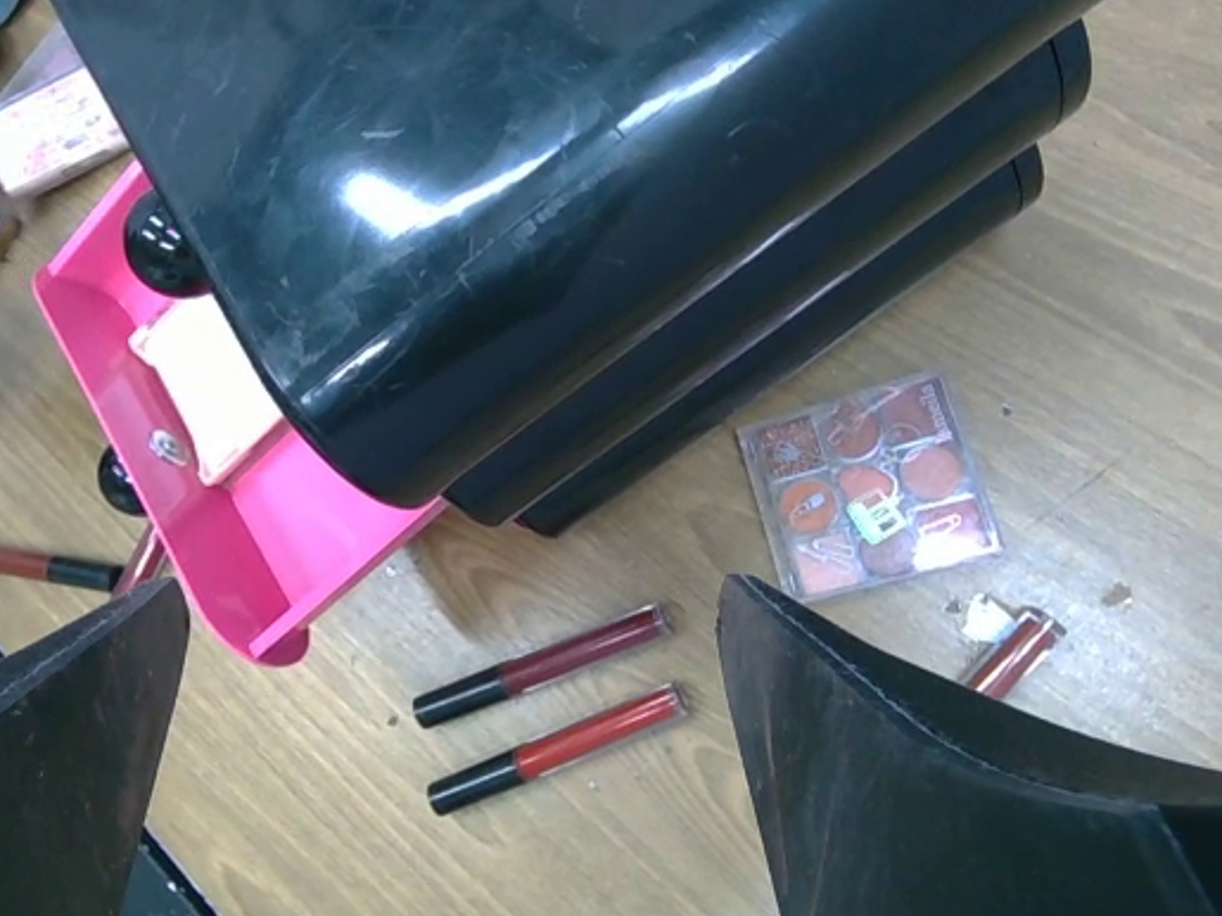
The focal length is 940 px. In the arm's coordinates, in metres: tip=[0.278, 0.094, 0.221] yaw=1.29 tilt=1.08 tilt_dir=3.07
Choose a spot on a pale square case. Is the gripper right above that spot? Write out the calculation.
Pale square case: pixel (207, 390)
Spot straight below the gripper: (667, 619)
Error right in the image ≈ -0.146 m
Error up in the image ≈ 0.082 m
Image right, in the arm's axes = (cos(yaw), sin(yaw)) = (cos(1.29), sin(1.29)) = (0.277, 0.961)
Image up, in the arm's axes = (-sin(yaw), cos(yaw)) = (-0.961, 0.277)
Move = error right · image right + error up · image up = -0.146 · (0.277, 0.961) + 0.082 · (-0.961, 0.277) = (-0.119, -0.118) m
Goal = tip + move = (0.278, 0.094) + (-0.119, -0.118) = (0.159, -0.024) m
Distance to move = √((-0.119)² + (-0.118)²) = 0.168 m
Lined up (within 0.02 m)? 0.168 ≥ 0.02, so no
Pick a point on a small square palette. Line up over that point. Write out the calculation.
Small square palette: pixel (869, 485)
Spot straight below the gripper: (667, 619)
Error right in the image ≈ 0.071 m
Error up in the image ≈ 0.045 m
Image right, in the arm's axes = (cos(yaw), sin(yaw)) = (cos(1.29), sin(1.29)) = (0.277, 0.961)
Image up, in the arm's axes = (-sin(yaw), cos(yaw)) = (-0.961, 0.277)
Move = error right · image right + error up · image up = 0.071 · (0.277, 0.961) + 0.045 · (-0.961, 0.277) = (-0.024, 0.081) m
Goal = tip + move = (0.278, 0.094) + (-0.024, 0.081) = (0.254, 0.175) m
Distance to move = √((-0.024)² + 0.081²) = 0.084 m
Lined up to begin with (within 0.02 m)? 0.084 ≥ 0.02, so no
